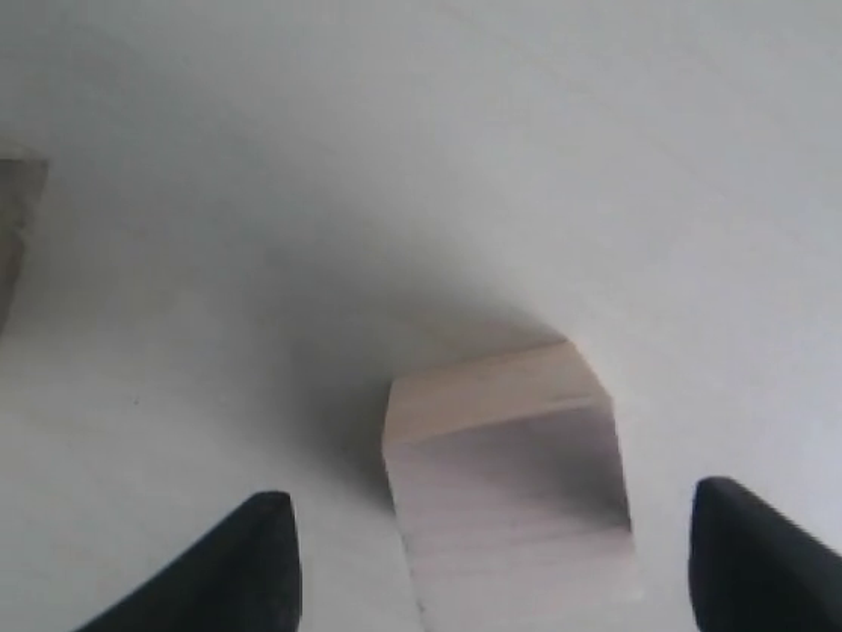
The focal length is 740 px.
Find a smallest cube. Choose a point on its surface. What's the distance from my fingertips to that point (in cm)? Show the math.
Where the fingertips would meet: pixel (490, 542), depth ≈ 12.0 cm
Smallest cube: pixel (507, 490), depth ≈ 12.6 cm
Ahead = object depth - fingertip depth = 12.6 - 12.0 = 0.6 cm
Right of the fingertips ≈ 0.3 cm
Down from the fingertips ≈ -0.7 cm
Distance = √(ahead² + right² + down²) = √(0.6² + 0.3² + (-0.7)²) = 1.0 cm
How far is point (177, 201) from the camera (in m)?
0.15
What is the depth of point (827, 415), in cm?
17.1
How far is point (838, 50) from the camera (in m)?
0.15
